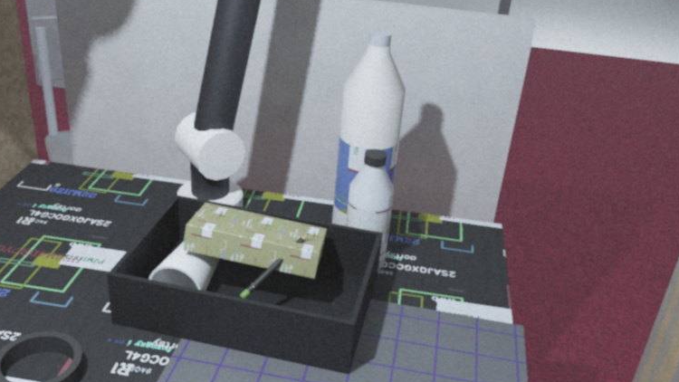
The spot at pixel (x=111, y=317) sits 88 cm from the camera.
Seen from the camera, the spot at pixel (x=14, y=233) lies at a depth of 103 cm.
The distance from the camera to the bottle at (x=368, y=117) is 99 cm.
